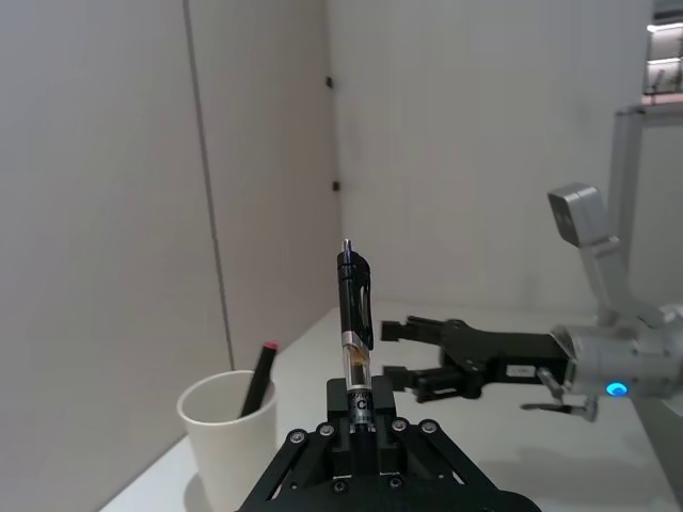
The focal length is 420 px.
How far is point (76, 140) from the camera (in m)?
0.36
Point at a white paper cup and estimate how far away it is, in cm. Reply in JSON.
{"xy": [229, 432], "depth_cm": 33.3}
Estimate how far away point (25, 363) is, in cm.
32.8
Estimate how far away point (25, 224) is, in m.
0.33
